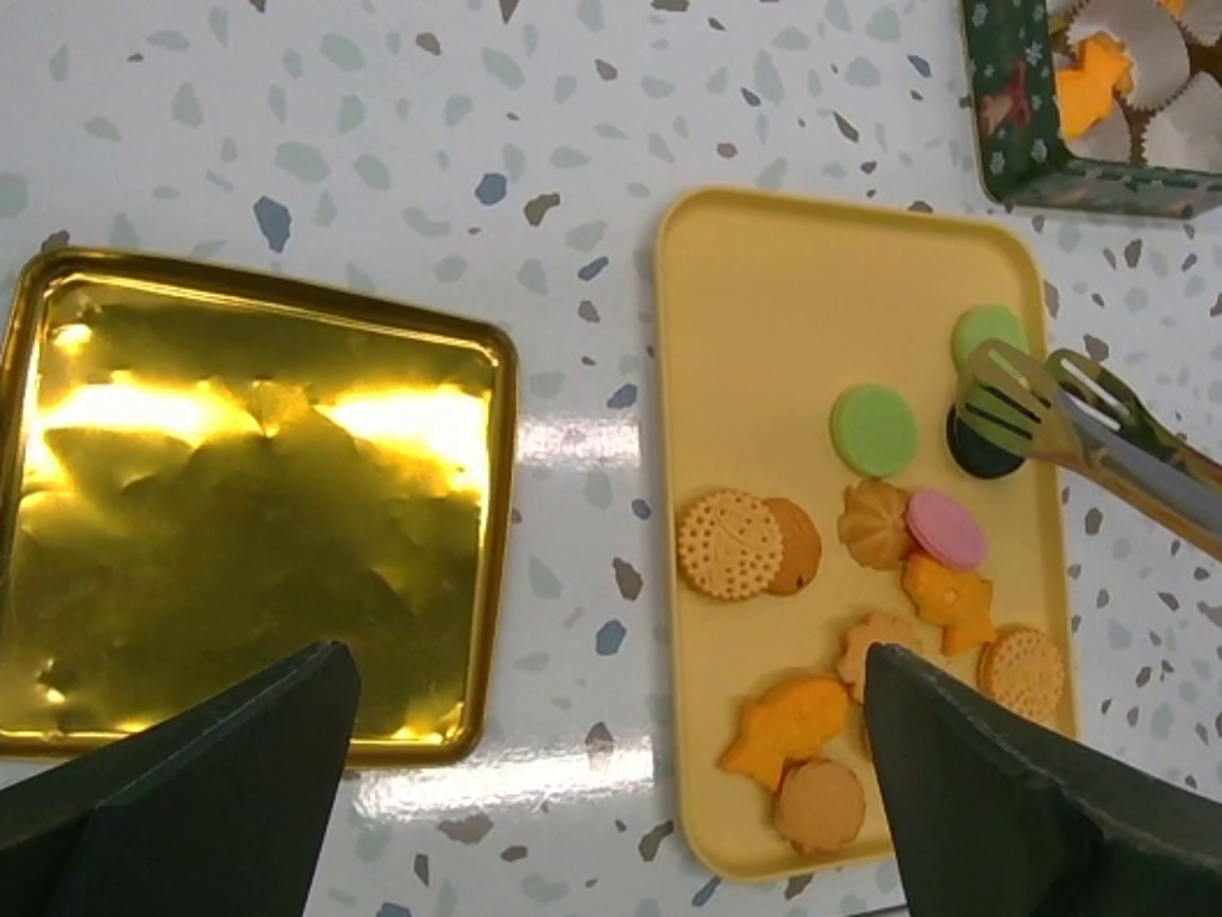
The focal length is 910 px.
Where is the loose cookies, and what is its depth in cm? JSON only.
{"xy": [878, 526], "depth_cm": 42.0}
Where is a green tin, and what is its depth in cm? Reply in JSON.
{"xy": [1105, 179], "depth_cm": 45.3}
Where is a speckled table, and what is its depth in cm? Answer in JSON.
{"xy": [364, 130], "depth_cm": 36.2}
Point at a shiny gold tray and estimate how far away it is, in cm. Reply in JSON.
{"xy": [248, 526], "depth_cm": 33.2}
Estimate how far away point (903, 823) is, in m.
0.125
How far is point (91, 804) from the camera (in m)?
0.081
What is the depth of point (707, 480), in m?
0.401
